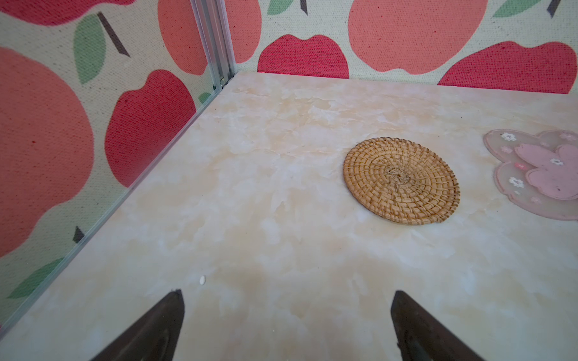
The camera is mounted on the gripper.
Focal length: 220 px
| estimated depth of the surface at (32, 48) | 183 mm |
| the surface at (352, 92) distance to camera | 339 mm |
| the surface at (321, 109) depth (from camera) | 312 mm |
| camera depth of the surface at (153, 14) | 293 mm |
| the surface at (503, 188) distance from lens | 207 mm |
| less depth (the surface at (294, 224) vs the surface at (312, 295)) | the surface at (312, 295) |
